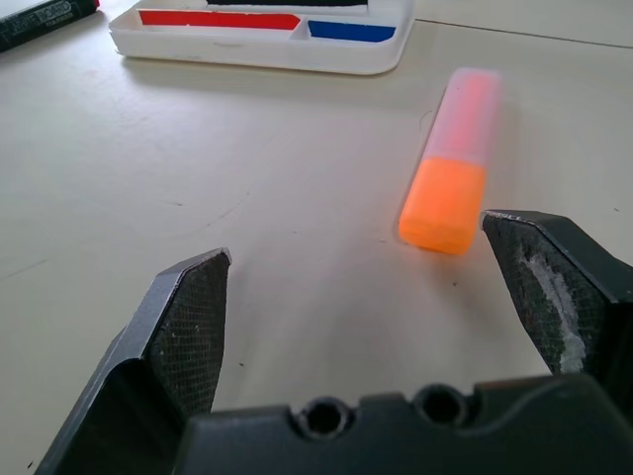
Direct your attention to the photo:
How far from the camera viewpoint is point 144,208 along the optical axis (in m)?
0.160

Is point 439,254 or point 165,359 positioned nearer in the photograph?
point 165,359

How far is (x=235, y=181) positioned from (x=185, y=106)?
7.4 cm

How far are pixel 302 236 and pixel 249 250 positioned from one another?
20mm

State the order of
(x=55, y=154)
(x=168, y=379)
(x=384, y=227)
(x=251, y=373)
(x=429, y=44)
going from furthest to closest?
(x=429, y=44)
(x=55, y=154)
(x=384, y=227)
(x=251, y=373)
(x=168, y=379)

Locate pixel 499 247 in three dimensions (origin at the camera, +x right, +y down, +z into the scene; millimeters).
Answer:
(47, 3, 96)

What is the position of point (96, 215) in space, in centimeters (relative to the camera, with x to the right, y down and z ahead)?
(-8.8, -0.9, 15.8)

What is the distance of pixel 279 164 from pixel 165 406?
0.403ft

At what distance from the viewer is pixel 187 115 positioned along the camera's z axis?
8.01 inches

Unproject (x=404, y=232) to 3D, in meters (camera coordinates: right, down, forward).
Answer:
(0.032, -0.002, 0.136)

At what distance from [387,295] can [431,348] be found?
22mm

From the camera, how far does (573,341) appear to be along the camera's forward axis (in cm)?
6.7

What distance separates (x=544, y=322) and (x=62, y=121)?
0.240 m

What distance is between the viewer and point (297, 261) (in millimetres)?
138

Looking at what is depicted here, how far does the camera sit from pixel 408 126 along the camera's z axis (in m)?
0.185

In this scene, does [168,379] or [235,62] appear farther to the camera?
[235,62]

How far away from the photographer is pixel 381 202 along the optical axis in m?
0.156

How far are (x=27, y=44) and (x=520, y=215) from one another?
0.351 metres

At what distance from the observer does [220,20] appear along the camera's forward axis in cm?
25.6

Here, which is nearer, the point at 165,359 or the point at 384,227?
the point at 165,359

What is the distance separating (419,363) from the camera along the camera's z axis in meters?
0.114

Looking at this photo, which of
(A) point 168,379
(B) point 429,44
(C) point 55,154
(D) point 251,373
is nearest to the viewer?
(A) point 168,379

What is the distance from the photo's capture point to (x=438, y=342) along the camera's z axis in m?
0.117
